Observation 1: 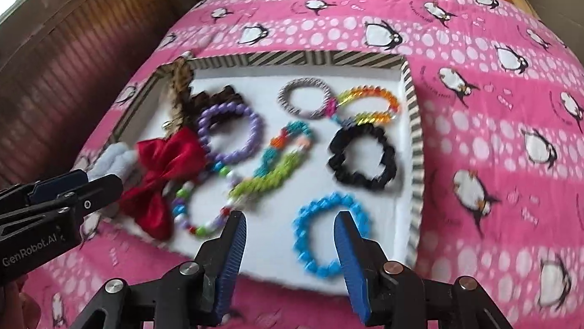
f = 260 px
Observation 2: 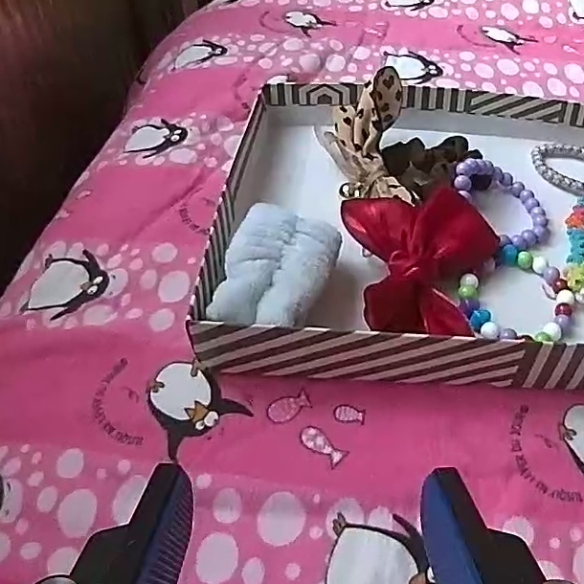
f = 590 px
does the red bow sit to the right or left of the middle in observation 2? right
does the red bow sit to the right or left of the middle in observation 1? left
